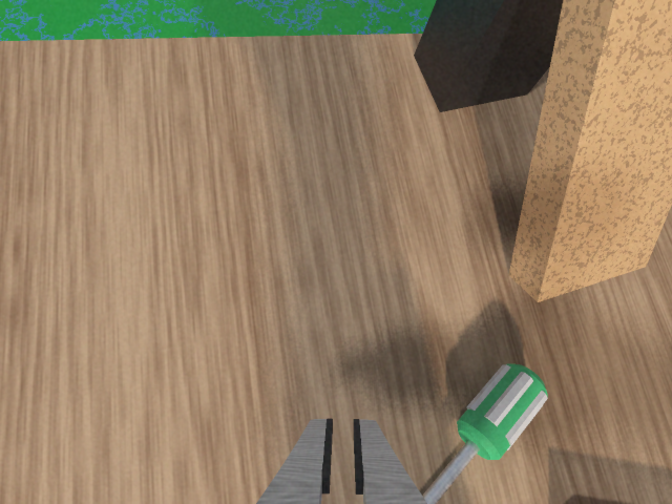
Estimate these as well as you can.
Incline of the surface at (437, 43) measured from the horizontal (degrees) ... 90
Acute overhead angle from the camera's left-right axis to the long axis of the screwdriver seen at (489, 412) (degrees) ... 44
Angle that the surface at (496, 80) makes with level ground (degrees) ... 90
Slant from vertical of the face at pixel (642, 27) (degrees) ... 36
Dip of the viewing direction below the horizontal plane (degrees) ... 68
